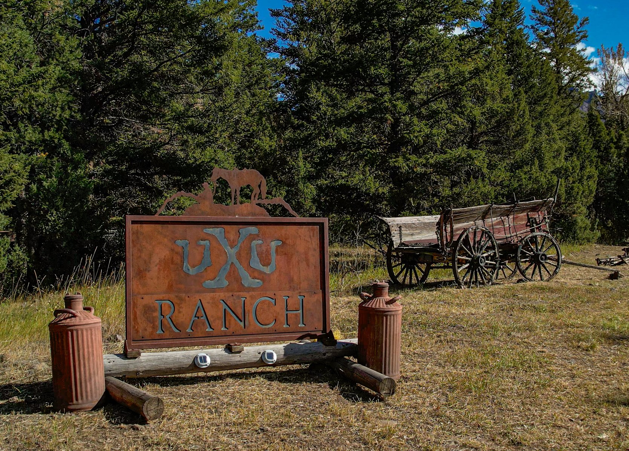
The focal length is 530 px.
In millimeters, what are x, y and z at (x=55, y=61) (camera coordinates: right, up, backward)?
(-5348, 3375, -10828)

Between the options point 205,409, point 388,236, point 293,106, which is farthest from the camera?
point 293,106

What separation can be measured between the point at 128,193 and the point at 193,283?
926 centimetres

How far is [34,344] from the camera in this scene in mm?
6027

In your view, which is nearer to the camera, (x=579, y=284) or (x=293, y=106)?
(x=579, y=284)

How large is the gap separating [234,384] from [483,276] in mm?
6792

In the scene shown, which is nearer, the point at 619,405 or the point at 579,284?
the point at 619,405

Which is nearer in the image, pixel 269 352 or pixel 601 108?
pixel 269 352

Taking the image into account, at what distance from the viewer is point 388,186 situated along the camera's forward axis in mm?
13734

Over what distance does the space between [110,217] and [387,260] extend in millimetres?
6372

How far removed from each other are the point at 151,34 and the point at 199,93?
1.74m

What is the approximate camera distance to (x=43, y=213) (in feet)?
35.1

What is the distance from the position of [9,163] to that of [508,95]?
15138 millimetres

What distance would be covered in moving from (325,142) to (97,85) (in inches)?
224

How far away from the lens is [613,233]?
2378cm

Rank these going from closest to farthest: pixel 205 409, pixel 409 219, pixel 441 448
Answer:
pixel 441 448 < pixel 205 409 < pixel 409 219

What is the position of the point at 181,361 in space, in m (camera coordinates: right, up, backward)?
(-1.14, -1.16, -4.50)

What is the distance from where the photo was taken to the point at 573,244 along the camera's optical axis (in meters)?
20.3

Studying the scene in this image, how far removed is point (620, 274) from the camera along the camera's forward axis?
467 inches

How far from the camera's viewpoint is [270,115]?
14.9 meters

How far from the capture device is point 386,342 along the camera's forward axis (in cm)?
467

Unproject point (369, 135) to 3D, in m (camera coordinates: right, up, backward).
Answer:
(1.58, 2.60, -15.17)

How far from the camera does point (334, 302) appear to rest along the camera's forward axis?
29.1ft
